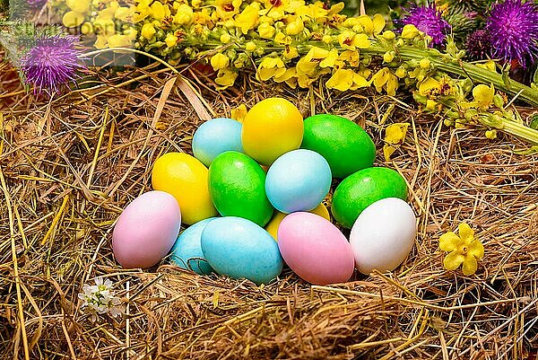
Question: Width of the purple thistle flower at pixel (52, 63) please. [cm]
Answer: 4.8

Question: In the real world, how long is the turquoise egg at pixel (241, 250), in cm?
Answer: 5.7

Question: Depth estimate for the green egg at pixel (365, 192), please. [cm]
Answer: 72.6

